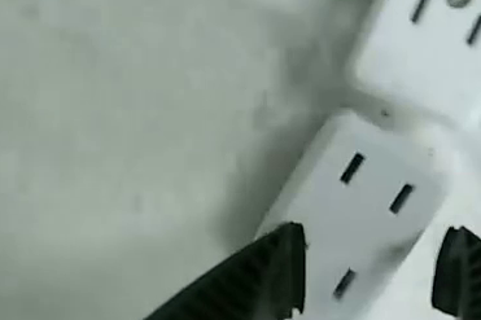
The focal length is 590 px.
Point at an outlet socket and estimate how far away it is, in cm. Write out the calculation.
Location: (362, 201)
Edge pixels: (284, 187), (399, 263)
Size in pixels = √((399 - 284)² + (263 - 187)²) = 138 px
Physical size ≈ 3.2 cm
Distance from the camera = focal length × physical size / size in pixels = 590 × 3.2 / 138 = 13.7 cm
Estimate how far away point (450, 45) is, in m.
0.12
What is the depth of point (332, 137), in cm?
13.5
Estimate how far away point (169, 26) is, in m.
0.14
